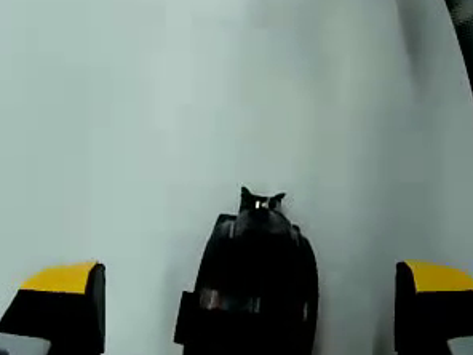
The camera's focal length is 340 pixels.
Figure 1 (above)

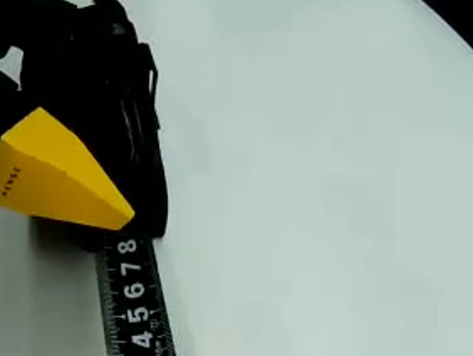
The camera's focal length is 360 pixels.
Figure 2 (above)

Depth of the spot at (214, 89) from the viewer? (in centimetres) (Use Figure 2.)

21.7

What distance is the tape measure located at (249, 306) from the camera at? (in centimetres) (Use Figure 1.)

10.1

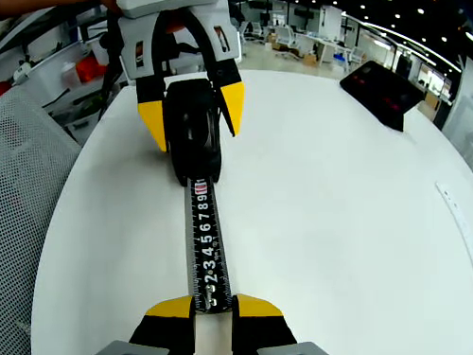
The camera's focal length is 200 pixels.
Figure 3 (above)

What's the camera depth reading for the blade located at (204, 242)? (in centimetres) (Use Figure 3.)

13.8

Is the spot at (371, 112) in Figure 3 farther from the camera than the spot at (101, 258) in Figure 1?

Yes.

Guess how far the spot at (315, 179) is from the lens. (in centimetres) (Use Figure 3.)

19.9

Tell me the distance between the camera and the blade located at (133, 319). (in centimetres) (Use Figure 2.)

11.1

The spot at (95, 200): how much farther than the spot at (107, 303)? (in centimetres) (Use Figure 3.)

6.8

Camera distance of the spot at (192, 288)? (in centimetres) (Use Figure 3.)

12.0

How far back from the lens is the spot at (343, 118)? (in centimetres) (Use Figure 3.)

30.9

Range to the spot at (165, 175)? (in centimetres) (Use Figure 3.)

19.7

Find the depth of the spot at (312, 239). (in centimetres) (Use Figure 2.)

16.4

